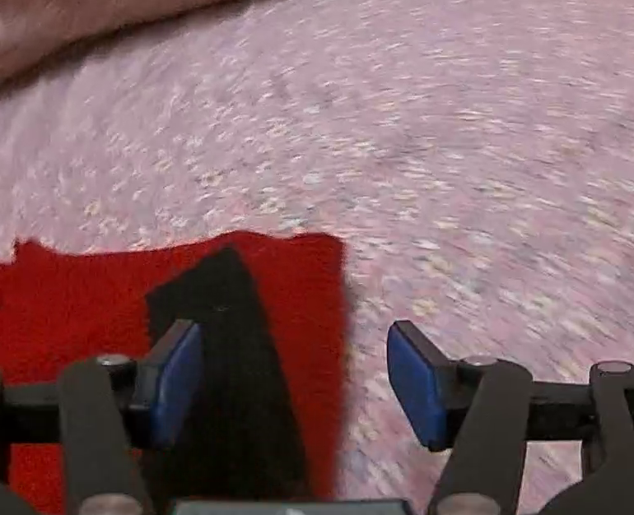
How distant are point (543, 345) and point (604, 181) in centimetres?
9.3

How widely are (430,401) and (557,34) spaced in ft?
1.057

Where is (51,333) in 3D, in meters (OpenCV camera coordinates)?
(-0.116, 0.036, 0.250)

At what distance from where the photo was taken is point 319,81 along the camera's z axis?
1.201 feet

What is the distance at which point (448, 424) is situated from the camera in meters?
0.098

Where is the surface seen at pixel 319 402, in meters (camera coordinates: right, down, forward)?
(0.001, 0.047, 0.192)

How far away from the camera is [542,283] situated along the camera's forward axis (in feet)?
0.720

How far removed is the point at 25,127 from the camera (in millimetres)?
428

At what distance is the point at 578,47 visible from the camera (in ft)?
1.087

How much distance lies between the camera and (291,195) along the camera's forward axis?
0.972ft

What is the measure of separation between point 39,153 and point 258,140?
0.168 meters

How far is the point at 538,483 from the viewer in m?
0.164

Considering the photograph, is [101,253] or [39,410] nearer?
[39,410]

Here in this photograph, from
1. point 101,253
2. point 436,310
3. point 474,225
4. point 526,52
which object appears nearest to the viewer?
point 436,310

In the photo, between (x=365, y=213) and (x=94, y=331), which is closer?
(x=94, y=331)

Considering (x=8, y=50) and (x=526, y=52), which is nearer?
(x=526, y=52)

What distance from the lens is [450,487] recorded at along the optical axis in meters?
0.065

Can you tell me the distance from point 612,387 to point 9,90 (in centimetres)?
54.2

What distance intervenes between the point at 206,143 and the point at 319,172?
0.085 meters

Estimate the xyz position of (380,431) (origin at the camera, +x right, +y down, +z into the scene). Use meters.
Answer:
(0.021, 0.057, 0.194)

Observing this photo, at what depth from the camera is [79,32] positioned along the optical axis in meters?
0.478

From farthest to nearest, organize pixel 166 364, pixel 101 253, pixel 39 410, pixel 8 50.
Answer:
1. pixel 8 50
2. pixel 101 253
3. pixel 166 364
4. pixel 39 410

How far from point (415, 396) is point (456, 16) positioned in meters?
0.346
